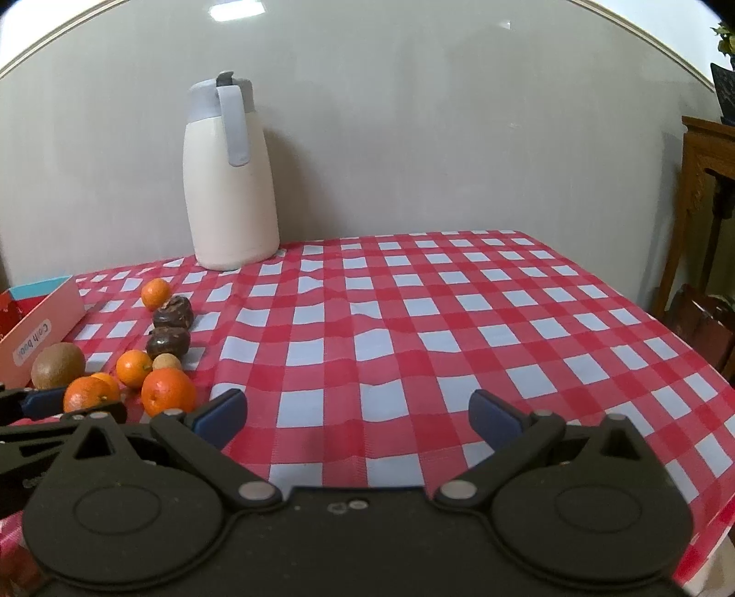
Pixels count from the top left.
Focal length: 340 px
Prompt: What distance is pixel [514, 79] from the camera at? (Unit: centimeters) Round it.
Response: It's 46 centimeters away.

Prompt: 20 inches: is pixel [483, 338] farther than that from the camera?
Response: no

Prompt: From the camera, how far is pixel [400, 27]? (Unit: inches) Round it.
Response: Approximately 16 inches.

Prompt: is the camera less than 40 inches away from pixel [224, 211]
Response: yes

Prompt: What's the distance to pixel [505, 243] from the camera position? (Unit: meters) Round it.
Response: Pixel [505, 243] sits about 0.49 meters away.

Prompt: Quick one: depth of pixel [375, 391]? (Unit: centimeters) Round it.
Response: Maybe 23 centimeters.

